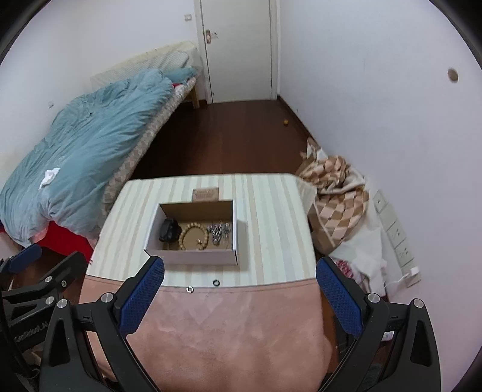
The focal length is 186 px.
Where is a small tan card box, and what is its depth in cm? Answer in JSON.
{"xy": [205, 194], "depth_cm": 50.7}
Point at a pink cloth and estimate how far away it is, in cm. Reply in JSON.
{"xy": [226, 331], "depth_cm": 28.2}
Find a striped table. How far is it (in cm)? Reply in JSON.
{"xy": [271, 211], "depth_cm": 45.8}
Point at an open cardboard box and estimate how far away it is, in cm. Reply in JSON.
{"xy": [192, 257], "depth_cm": 34.2}
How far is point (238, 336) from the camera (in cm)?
27.6
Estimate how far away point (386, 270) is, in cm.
57.6
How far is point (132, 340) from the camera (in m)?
0.257
